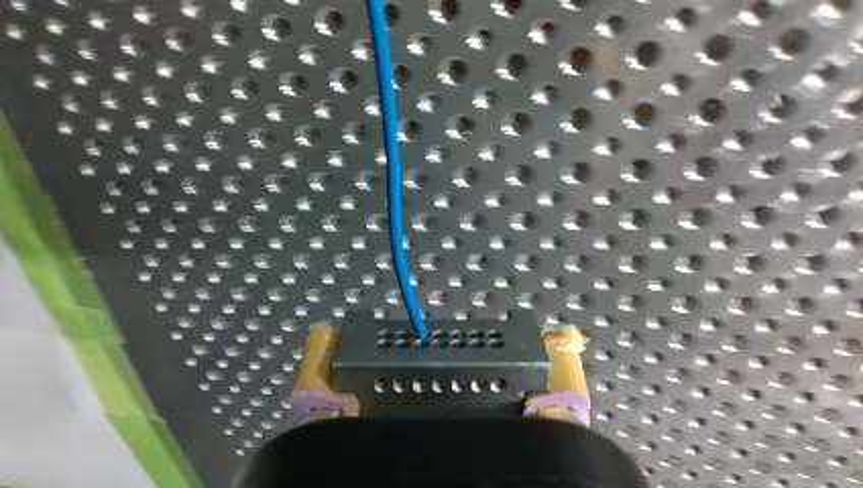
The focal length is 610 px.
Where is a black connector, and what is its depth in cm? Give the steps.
Location: (438, 371)
Edge pixels: (332, 361), (548, 361)
Apparent size = 548 − 332 = 216 px
Actual size ≈ 4.0 cm
Depth = focal length × actual size / apparent size = 610 × 4.0 / 216 = 11.3 cm
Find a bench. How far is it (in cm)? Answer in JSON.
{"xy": [662, 204], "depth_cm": 21.8}
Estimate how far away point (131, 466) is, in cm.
43.4
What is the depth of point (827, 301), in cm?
22.6
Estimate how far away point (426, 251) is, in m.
0.254
